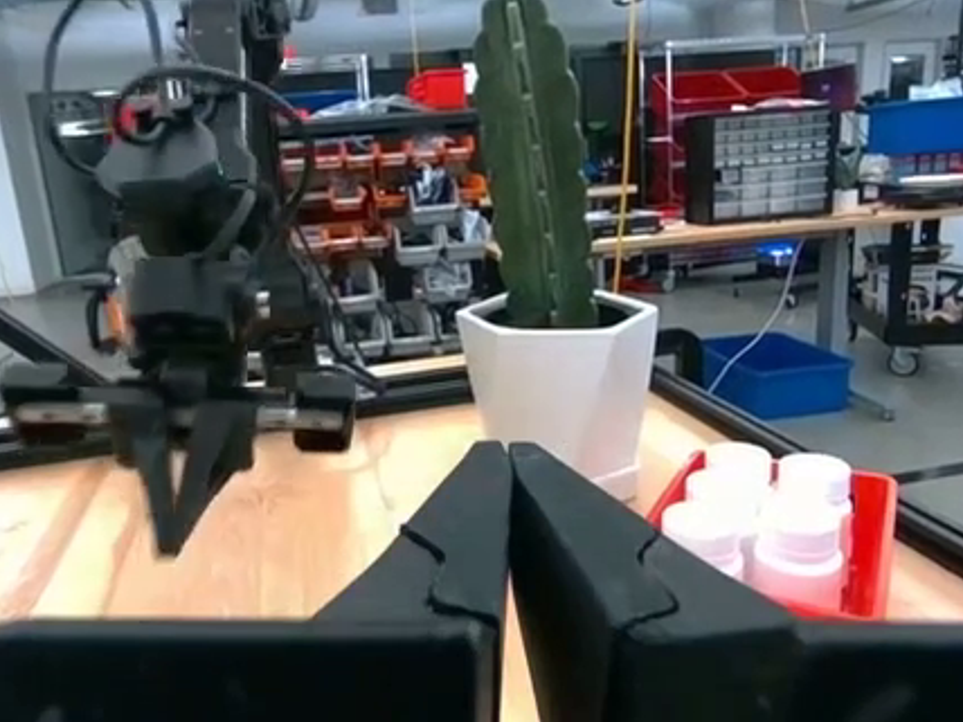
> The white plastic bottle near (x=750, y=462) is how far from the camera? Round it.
I'd estimate 41 cm.
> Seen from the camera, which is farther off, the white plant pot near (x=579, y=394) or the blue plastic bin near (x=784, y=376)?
The farther one is the blue plastic bin.
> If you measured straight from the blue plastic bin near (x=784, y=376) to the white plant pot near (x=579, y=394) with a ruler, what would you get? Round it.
It comes to 252 cm.
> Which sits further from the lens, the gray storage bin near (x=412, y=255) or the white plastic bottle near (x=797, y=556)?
The gray storage bin is further.
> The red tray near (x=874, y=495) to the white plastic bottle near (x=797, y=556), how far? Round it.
The distance is about 10 cm.
